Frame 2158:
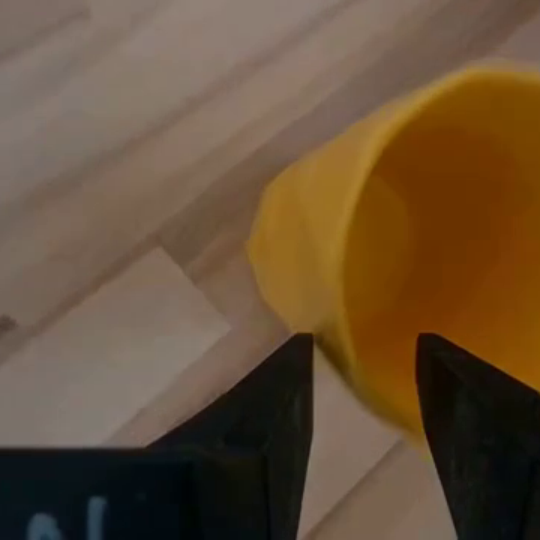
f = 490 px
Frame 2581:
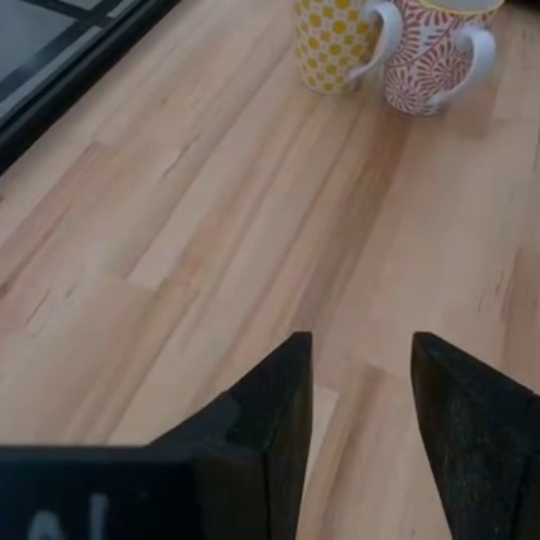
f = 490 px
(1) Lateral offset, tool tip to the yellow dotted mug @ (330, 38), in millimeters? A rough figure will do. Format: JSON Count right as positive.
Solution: {"right_mm": -8}
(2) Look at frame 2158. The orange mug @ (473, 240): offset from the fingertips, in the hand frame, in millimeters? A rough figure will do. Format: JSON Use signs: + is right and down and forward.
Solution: {"right_mm": 40, "down_mm": -9, "forward_mm": 65}
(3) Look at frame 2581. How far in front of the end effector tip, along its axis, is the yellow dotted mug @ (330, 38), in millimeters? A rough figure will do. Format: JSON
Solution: {"estimate_mm": 346}
